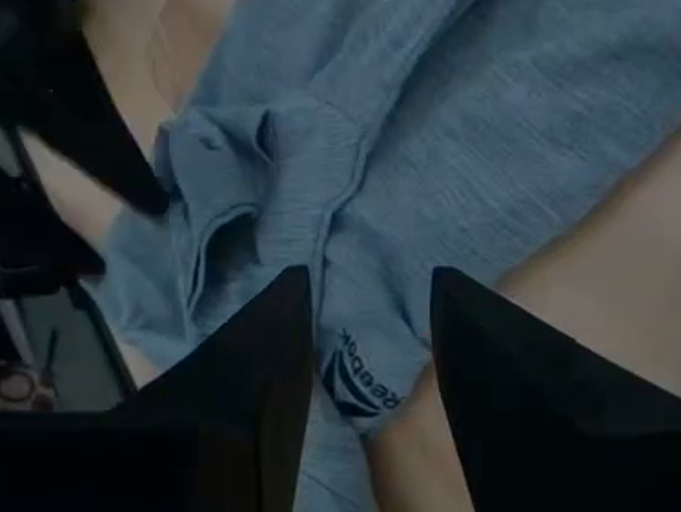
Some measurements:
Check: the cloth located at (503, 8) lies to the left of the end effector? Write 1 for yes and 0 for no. 0
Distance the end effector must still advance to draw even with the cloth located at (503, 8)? Roughly 113 millimetres.
